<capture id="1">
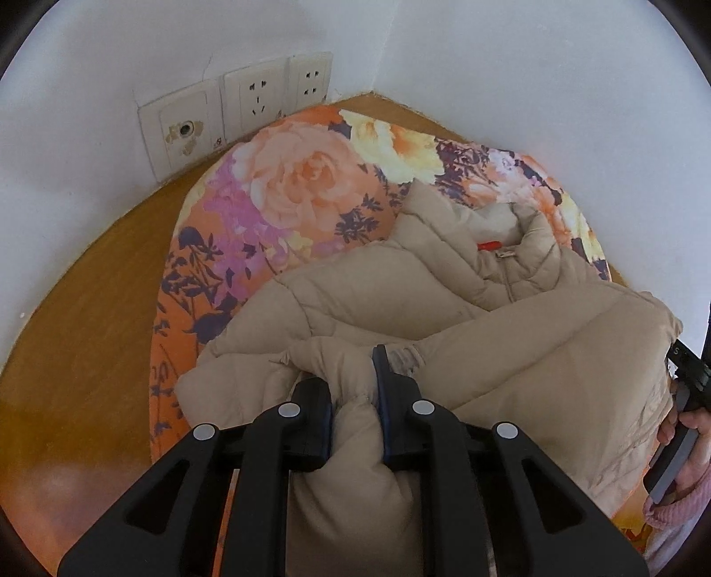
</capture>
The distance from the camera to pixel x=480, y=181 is 29.4 centimetres.
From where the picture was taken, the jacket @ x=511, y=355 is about 13.5 centimetres away.
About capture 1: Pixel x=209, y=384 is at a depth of 11.6 centimetres.
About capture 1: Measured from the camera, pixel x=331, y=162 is 22.5 centimetres away.
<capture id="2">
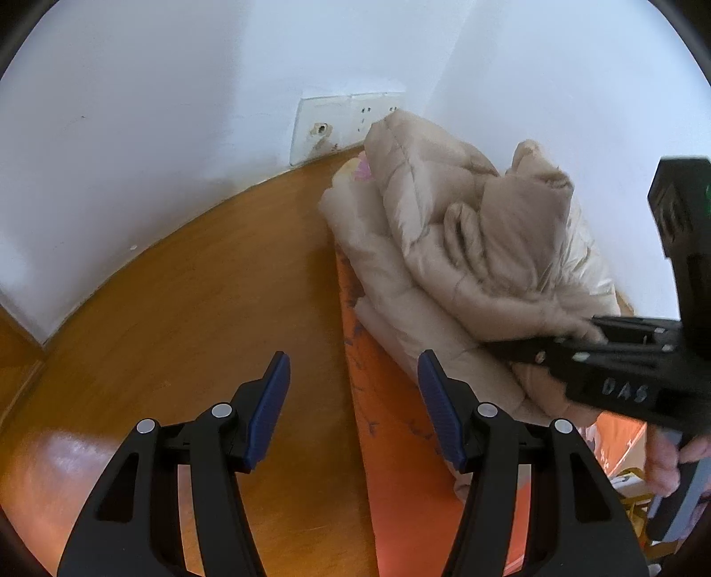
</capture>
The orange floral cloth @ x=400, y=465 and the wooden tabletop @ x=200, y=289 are 20.9 centimetres apart.
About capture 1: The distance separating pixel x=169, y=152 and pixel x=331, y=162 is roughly 15.8 centimetres.
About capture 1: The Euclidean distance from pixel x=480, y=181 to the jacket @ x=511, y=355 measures 24.3 centimetres.
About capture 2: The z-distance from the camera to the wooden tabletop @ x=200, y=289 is 21.0 centimetres.
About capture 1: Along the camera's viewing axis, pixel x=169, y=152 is 19.4 centimetres out.
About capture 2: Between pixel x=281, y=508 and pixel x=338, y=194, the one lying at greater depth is pixel x=338, y=194.
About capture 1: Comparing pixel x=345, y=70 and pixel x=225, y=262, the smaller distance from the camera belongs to pixel x=225, y=262.
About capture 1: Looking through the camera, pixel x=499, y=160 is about 31.8 centimetres away.
